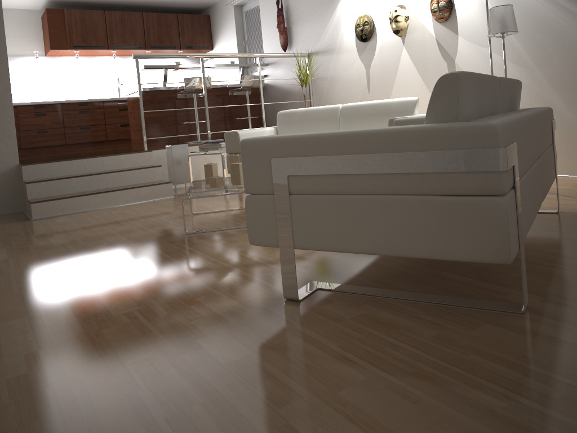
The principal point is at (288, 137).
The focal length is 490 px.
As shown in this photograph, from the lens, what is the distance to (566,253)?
6.48 ft

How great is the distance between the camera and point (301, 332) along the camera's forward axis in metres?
1.46

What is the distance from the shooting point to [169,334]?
153cm

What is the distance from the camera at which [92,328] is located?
1640mm

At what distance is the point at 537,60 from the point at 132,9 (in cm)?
679

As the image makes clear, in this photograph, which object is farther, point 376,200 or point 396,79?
point 396,79

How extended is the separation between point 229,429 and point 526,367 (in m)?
0.70

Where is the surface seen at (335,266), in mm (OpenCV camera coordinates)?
(197, 543, 2071)

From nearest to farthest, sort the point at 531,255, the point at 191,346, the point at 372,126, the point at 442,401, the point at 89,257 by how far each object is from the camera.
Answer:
1. the point at 442,401
2. the point at 191,346
3. the point at 531,255
4. the point at 89,257
5. the point at 372,126

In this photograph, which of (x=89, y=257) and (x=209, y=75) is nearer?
(x=89, y=257)

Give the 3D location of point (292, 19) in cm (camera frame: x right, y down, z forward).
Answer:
(5, -163, 681)

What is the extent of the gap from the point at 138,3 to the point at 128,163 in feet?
13.7

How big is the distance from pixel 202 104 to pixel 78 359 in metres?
5.81

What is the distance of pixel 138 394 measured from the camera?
120cm

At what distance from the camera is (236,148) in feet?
14.7

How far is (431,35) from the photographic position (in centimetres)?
482

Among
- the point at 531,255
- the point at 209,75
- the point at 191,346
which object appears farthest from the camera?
the point at 209,75

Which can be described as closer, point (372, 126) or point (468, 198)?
point (468, 198)

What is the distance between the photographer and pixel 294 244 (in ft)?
5.57

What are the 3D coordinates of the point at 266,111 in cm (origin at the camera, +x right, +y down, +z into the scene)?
(-34, -40, 763)

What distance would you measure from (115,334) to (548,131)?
7.08ft

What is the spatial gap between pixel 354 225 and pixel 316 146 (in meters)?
0.28

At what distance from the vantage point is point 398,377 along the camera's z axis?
3.83 ft
